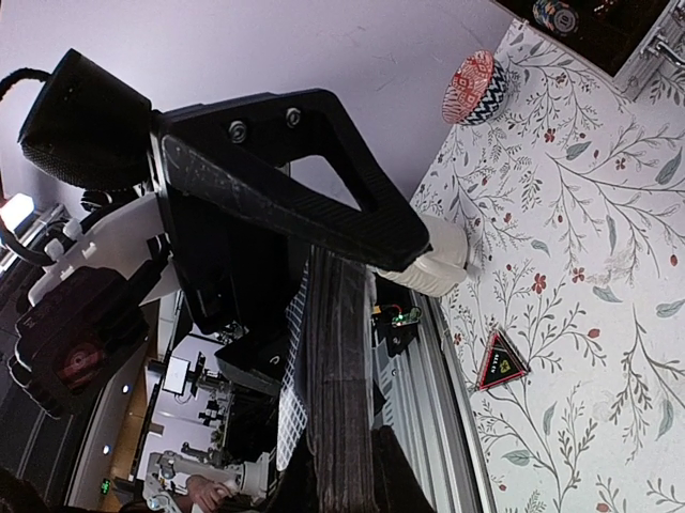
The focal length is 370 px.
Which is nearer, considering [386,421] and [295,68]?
[386,421]

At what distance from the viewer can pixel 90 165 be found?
0.481ft

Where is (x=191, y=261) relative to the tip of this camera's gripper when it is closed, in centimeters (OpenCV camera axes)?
(-5.9, -5.0, 3.7)

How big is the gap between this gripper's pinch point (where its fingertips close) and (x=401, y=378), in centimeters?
41.5

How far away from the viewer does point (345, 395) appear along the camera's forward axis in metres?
0.075

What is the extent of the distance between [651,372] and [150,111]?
34.4cm

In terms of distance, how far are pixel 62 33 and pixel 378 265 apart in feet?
2.556

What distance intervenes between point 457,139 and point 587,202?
299 mm

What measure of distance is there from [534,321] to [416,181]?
1.494ft

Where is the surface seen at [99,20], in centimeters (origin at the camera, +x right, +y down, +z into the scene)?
(-43.9, -41.9, 45.6)

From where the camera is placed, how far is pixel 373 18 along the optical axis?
51.0 centimetres

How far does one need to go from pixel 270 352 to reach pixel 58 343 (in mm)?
92

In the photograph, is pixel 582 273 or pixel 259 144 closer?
pixel 259 144

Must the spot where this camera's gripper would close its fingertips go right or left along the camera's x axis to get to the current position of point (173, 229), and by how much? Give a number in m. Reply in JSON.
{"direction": "left", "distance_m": 0.063}

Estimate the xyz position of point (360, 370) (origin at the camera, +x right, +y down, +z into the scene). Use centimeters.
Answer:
(0.4, 2.7, 8.1)

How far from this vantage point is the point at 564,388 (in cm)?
24.1

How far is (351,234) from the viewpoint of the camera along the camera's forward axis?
8.6cm

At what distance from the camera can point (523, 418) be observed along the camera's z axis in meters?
0.269

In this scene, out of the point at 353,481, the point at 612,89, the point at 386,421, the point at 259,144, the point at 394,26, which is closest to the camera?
the point at 353,481

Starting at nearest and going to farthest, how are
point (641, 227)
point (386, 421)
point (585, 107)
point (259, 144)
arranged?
point (259, 144) < point (641, 227) < point (585, 107) < point (386, 421)

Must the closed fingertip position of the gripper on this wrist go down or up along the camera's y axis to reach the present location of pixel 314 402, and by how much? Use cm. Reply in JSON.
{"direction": "up", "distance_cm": 2.0}

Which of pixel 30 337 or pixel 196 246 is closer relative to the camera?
pixel 30 337

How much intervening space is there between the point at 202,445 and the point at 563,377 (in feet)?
12.203

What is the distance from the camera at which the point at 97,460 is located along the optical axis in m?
3.502

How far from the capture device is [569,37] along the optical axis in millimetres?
302

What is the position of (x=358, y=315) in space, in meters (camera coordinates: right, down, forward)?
(0.004, 0.016, 0.094)

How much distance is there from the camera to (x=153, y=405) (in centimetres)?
329.9
